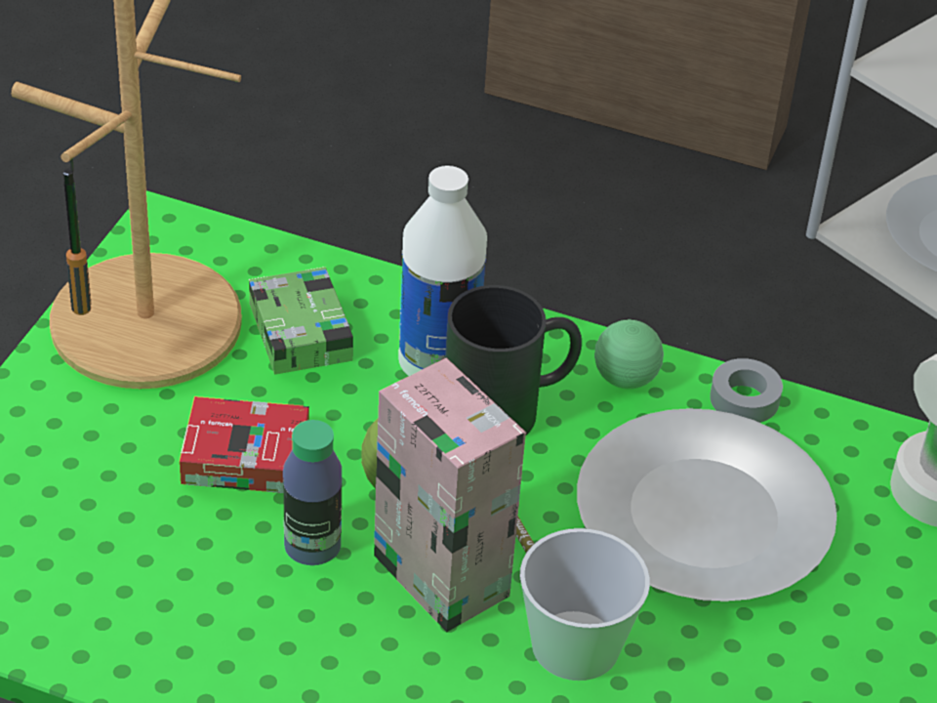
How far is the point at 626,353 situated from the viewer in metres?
1.739

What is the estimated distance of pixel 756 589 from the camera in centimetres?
160.6

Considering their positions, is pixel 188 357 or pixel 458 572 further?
pixel 188 357

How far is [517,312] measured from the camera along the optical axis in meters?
1.716

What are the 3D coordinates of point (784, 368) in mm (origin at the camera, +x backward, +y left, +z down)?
(-2726, -400, 22)

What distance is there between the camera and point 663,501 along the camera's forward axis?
168.3 centimetres

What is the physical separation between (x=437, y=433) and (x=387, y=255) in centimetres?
137.9

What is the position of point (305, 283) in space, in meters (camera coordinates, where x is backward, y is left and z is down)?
(-1.810, 0.137, -0.057)

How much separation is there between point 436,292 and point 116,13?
0.330 meters

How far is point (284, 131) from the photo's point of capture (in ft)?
9.938

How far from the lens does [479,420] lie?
1494 millimetres

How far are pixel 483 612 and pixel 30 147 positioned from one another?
1581 mm

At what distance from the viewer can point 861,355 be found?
108.30 inches

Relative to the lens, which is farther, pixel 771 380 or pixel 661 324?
pixel 661 324

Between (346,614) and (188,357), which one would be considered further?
(188,357)

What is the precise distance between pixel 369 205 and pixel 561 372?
1.217 meters

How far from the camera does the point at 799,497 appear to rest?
5.523 ft
